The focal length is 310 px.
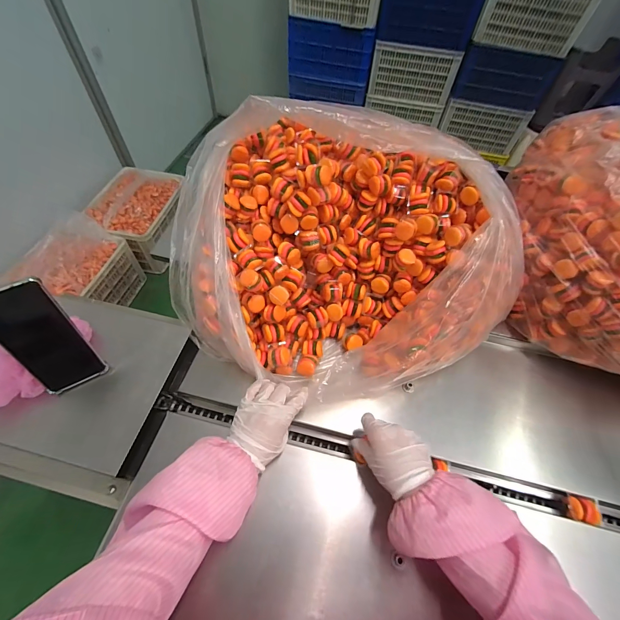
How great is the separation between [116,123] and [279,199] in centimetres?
161.2

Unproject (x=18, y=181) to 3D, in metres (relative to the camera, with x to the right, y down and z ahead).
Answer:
(-1.242, -0.549, 1.309)

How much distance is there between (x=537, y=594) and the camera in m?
0.28

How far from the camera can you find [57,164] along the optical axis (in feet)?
4.66

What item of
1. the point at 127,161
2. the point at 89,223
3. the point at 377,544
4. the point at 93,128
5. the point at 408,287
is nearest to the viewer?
the point at 377,544

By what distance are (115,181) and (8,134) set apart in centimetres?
38.9

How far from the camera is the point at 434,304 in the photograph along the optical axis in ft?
1.52

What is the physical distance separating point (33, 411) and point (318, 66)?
2083mm

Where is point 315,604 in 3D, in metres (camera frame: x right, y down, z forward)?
(0.007, 0.347, 0.362)

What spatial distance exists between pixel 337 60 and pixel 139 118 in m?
1.13

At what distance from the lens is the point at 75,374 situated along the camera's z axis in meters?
0.45

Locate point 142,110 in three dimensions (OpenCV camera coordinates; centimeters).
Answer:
(-89.3, -106.5, 163.7)

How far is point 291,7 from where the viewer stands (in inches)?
62.71

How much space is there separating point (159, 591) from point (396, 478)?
264mm

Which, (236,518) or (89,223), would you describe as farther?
(89,223)

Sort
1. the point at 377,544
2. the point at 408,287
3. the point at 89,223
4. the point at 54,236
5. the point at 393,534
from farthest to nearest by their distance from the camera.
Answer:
the point at 89,223, the point at 54,236, the point at 408,287, the point at 377,544, the point at 393,534

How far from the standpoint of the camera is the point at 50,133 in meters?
1.34

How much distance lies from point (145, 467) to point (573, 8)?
2.25 m

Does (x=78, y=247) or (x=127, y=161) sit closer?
(x=78, y=247)

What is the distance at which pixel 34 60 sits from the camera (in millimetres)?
1180

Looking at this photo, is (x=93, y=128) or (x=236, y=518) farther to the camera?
(x=93, y=128)

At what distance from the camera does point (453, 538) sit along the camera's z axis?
30.7cm

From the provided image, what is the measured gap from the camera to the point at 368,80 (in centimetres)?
175.4
